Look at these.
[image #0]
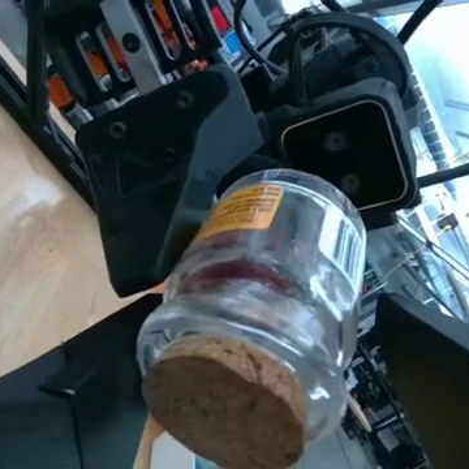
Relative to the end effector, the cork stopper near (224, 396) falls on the left.
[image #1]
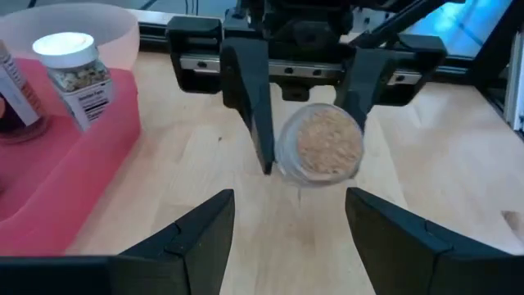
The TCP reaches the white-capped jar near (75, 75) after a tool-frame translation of 17.0 cm to the left, 3.9 cm up and 13.3 cm forward.
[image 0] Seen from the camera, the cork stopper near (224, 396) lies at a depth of 6.6 cm.
